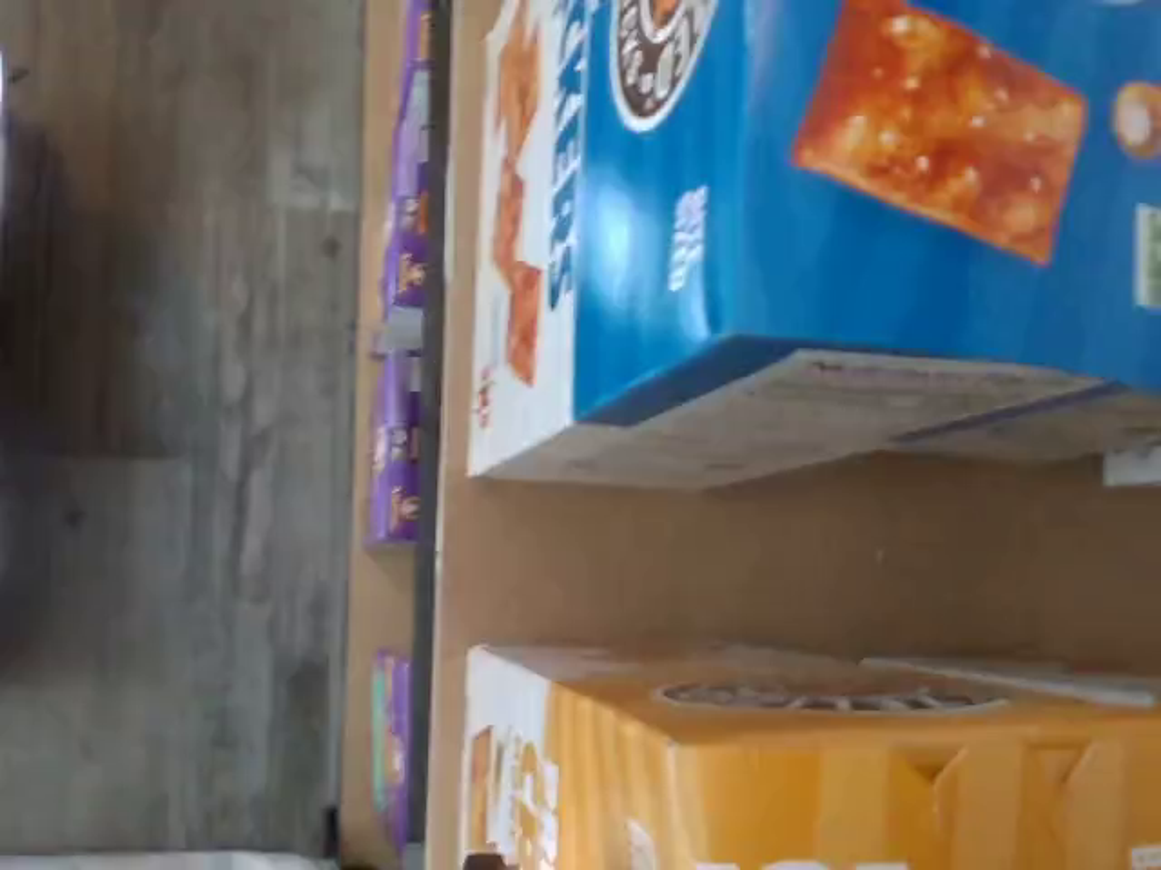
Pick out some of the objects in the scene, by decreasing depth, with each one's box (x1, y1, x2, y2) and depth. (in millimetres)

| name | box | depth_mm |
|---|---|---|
| purple box | [372, 651, 410, 850] | 811 |
| purple box | [383, 0, 432, 317] | 790 |
| purple box | [366, 352, 421, 546] | 768 |
| blue cracker box | [470, 0, 1161, 488] | 134 |

